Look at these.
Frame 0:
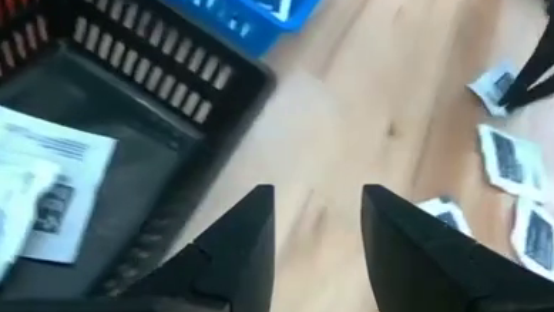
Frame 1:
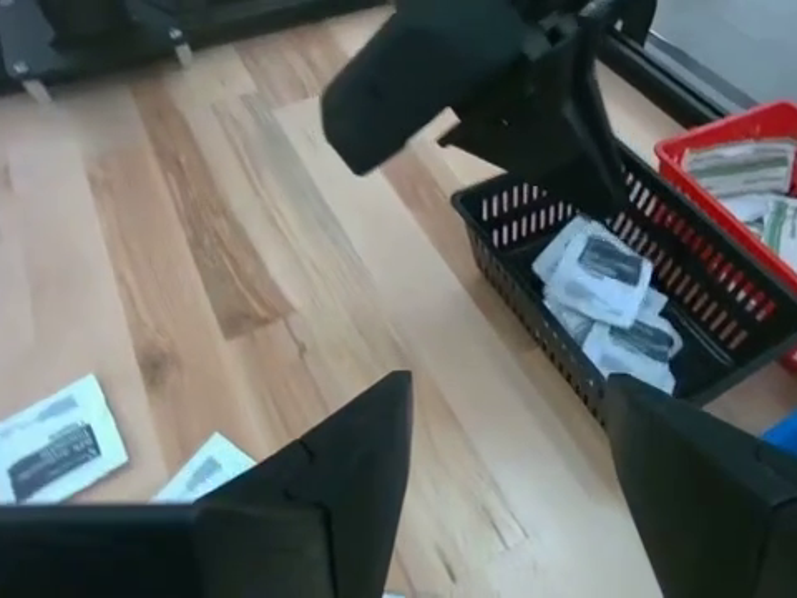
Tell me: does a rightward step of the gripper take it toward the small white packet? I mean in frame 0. Yes
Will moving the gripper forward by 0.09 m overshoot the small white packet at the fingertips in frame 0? No
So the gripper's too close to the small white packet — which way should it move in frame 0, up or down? Up
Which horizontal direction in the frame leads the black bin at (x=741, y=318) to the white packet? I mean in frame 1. Left
